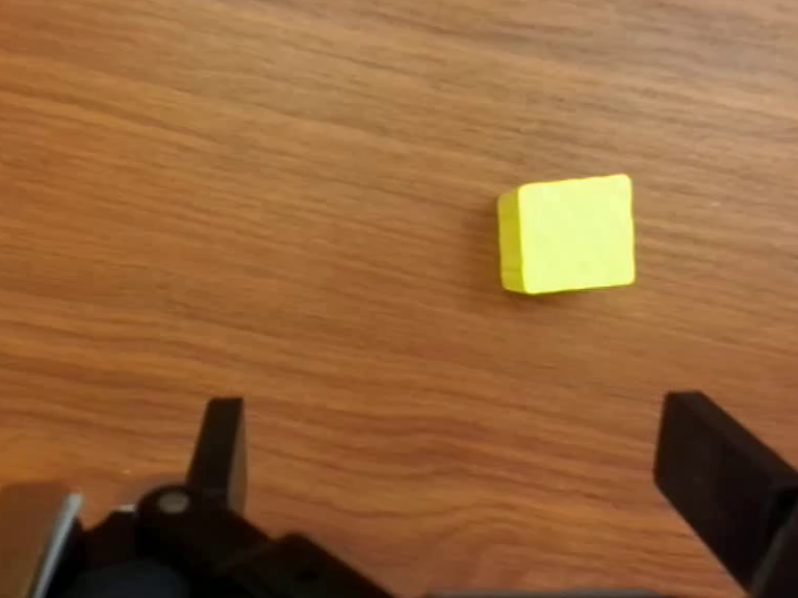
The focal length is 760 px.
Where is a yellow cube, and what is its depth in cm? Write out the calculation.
Pixel: (567, 235)
Edges: (561, 180), (571, 291)
Span in pixels = √((571 - 561)² + (291 - 180)²) = 111 px
Actual span ≈ 3.0 cm
Depth = focal length · actual span / span in pixels = 760 · 3.0 / 111 = 20.5 cm
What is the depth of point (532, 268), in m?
0.21
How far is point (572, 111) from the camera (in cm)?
23.7
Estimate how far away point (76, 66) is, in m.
0.25
